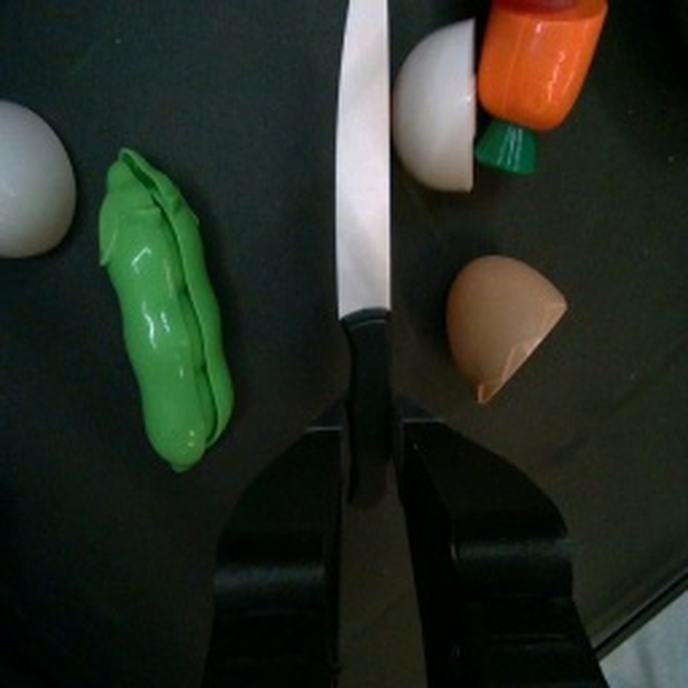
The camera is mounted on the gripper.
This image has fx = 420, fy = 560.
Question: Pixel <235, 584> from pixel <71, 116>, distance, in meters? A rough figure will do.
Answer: 0.14 m

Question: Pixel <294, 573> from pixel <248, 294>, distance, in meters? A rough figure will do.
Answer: 0.11 m

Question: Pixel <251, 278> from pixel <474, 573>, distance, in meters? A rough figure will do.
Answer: 0.12 m

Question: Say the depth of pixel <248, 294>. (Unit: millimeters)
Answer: 170 mm

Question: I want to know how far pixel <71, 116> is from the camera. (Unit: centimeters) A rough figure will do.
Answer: 15 cm

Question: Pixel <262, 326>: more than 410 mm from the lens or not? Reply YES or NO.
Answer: NO

